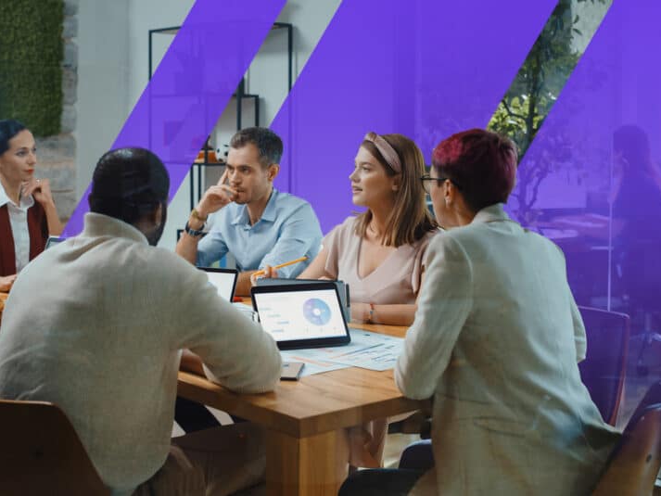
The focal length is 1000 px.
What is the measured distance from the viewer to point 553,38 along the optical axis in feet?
6.83

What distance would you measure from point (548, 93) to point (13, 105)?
1153 mm

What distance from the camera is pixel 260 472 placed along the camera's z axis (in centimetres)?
197

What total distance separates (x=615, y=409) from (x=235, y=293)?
2.78 feet

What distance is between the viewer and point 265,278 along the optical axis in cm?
241

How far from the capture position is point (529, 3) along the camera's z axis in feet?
6.78

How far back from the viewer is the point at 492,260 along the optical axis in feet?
6.10

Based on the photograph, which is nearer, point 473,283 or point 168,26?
point 473,283

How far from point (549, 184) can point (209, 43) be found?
786 mm

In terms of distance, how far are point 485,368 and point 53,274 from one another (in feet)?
2.69

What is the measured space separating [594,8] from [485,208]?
512mm

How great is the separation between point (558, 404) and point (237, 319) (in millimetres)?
653

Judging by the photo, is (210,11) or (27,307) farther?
(210,11)

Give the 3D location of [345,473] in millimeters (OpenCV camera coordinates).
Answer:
(28, 440, 1955)

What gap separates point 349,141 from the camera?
2.16 metres

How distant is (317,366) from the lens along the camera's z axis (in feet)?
6.95

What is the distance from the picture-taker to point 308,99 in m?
2.15

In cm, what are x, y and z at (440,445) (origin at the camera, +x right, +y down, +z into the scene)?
(22, 39, 198)

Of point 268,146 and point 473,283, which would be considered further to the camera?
point 268,146

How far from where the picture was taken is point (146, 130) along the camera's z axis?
2.13 metres

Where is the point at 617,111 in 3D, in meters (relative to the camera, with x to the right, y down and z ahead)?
(0.59, -0.28, 2.11)
